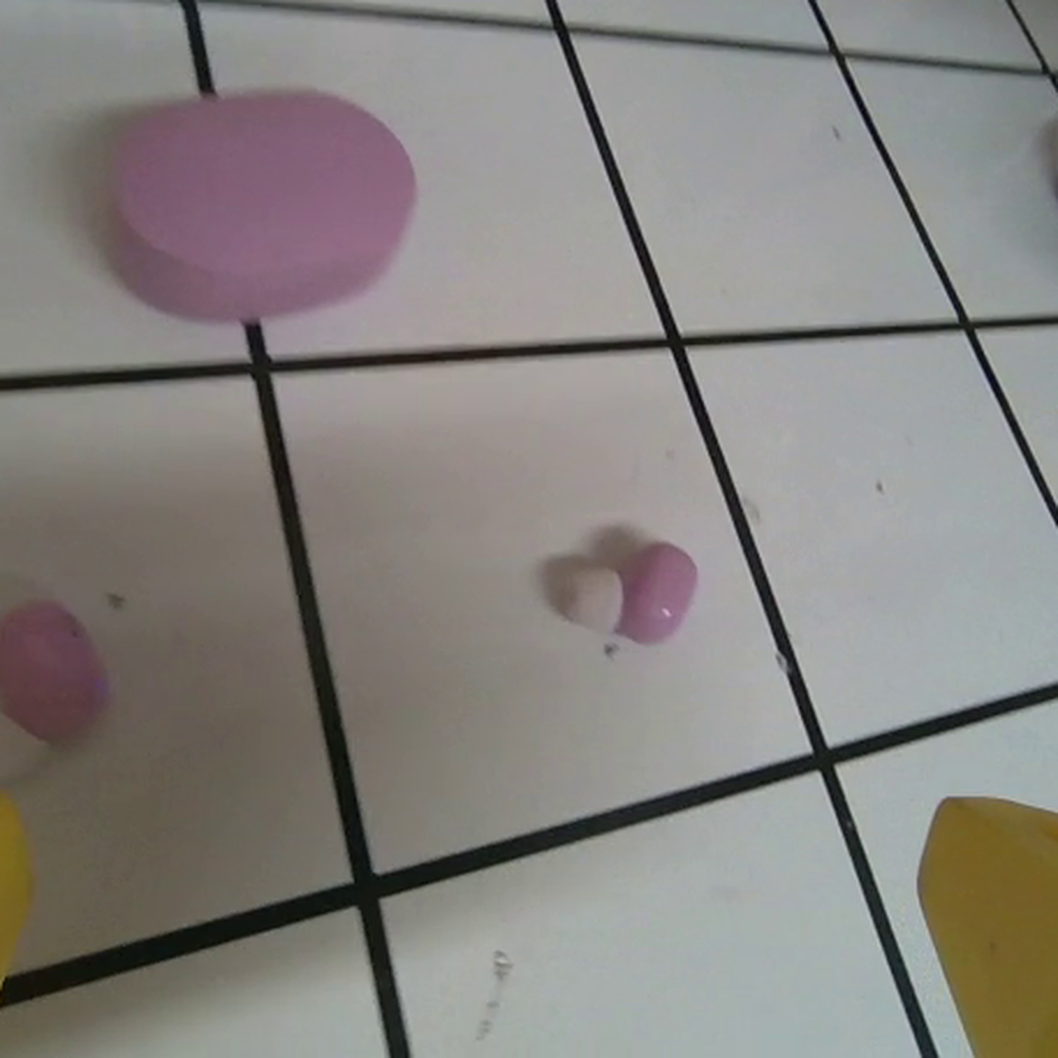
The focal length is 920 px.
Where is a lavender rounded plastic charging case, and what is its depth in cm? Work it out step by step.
Position in the image: (262, 202)
Edge pixels: (116, 207), (410, 207)
Span in the image = 410 - 116 = 294 px
Physical span ≈ 5.5 cm
Depth = focal length * physical span / span in the image = 920 * 5.5 / 294 = 17.2 cm
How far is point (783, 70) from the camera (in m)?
0.276
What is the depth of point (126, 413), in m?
0.172
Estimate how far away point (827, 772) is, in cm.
19.0
